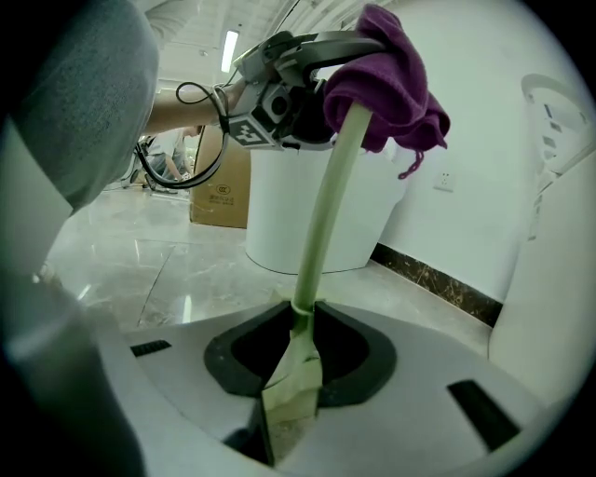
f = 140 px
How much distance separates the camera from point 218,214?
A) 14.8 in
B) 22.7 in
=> B
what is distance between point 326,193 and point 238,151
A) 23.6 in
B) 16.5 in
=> A
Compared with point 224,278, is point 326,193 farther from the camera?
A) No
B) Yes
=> A
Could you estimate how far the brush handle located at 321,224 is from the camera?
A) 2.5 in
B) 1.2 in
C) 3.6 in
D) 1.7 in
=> C
